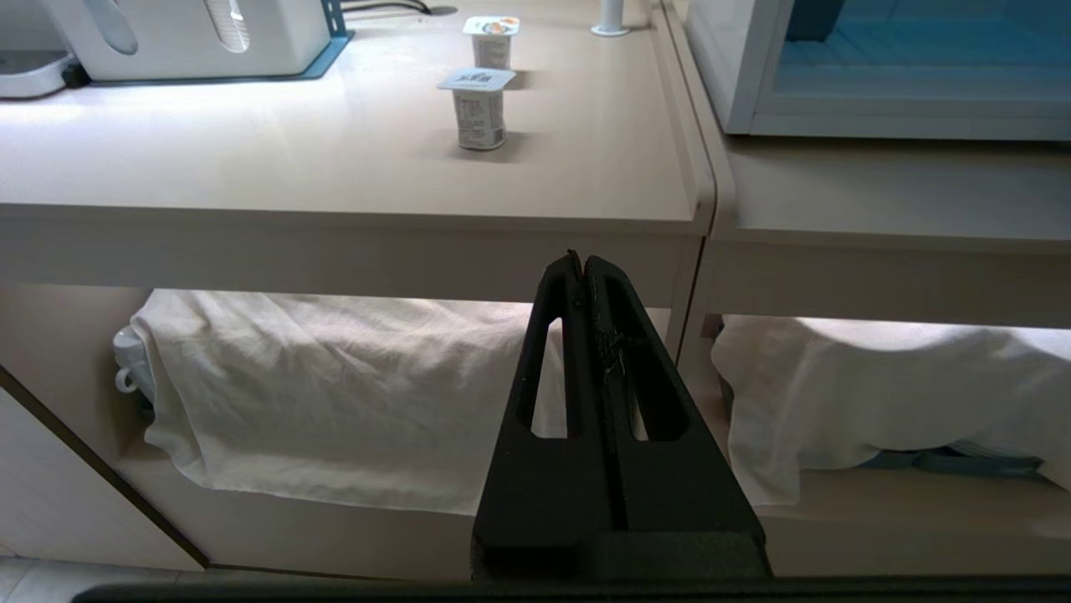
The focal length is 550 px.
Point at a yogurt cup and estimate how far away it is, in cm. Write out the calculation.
Position in the image: (478, 85)
Edge pixels: (471, 148), (477, 68)
Span in the image = √((477 − 471)² + (148 − 68)²) = 80 px
Actual span ≈ 7.4 cm
Distance from the camera = focal length × actual span / span in the image = 550 × 7.4 / 80 = 50.9 cm
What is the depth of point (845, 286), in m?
0.46
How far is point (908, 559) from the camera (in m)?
0.81
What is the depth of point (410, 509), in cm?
80.1
